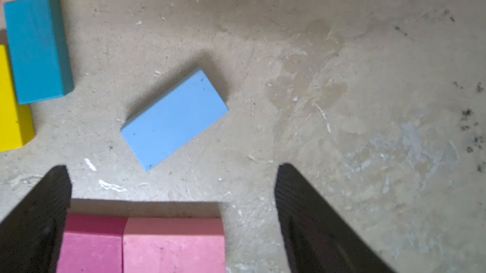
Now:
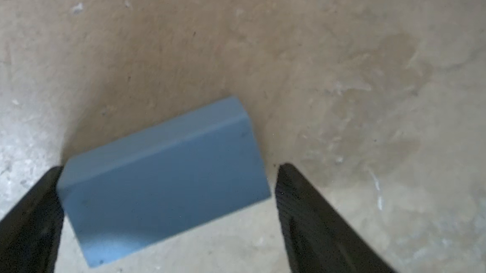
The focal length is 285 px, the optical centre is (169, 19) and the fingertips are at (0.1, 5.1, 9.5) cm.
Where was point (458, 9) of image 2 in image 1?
[353, 2]
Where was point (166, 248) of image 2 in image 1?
[195, 158]
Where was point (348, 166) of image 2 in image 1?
[301, 102]
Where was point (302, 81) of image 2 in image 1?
[263, 52]
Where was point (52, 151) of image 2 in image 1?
[129, 99]
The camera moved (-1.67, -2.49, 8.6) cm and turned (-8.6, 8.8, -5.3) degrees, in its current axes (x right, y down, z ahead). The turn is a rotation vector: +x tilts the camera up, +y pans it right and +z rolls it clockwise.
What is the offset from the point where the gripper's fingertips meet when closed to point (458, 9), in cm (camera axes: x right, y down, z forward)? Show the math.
Match in image 1: (353, 2)
Lens distortion: small
With the camera's turn undone = (353, 2) rotated by (8.6, -8.8, 5.3) degrees = (301, -24)
Shift in x = 301 - 458 = -157 px
Pixels from centre = 301 - 169 = 132 px
Depth = (focal length * move right - pixels from centre * move ahead) / shift = (285 * (-1.67) - 132 * 8.6) / (-157) = (-475.95 - 1135.2) / (-157) = -1611.15 / (-157) = 10.3 cm
Right of the camera = (x - centre x) * depth / focal length = (458 - 169) * 10.3 / 285 = 10.4 cm
Down from the camera = (y - centre y) * depth / focal length = (9 - 19) * 10.3 / 285 = -0.4 cm
Offset = (right, down, depth) - fingertips = (10.4, -0.4, 10.3) - (0.1, 5.1, 9.5) = (10.3, -5.5, 0.8) cm
Between the fingers? no
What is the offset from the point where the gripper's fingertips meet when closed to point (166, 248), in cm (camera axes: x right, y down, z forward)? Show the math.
Match in image 1: (195, 158)
Lens distortion: small
With the camera's turn undone = (195, 158) rotated by (8.6, -8.8, 5.3) degrees = (141, 108)
Shift in y = 108 - 248 = -140 px
Pixels from centre = 108 - 19 = 89 px
Depth = (focal length * move down - pixels from centre * move ahead) / shift = (285 * (-2.49) - 89 * 8.6) / (-140) = (-709.65 - 765.4) / (-140) = -1475.05 / (-140) = 10.5 cm
Right of the camera ≈ -0.1 cm
Down from the camera ≈ 7.9 cm
Offset = (right, down, depth) - fingertips = (-0.1, 7.9, 10.5) - (0.1, 5.1, 9.5) = (-0.2, 2.8, 1.0) cm
Between the fingers? no
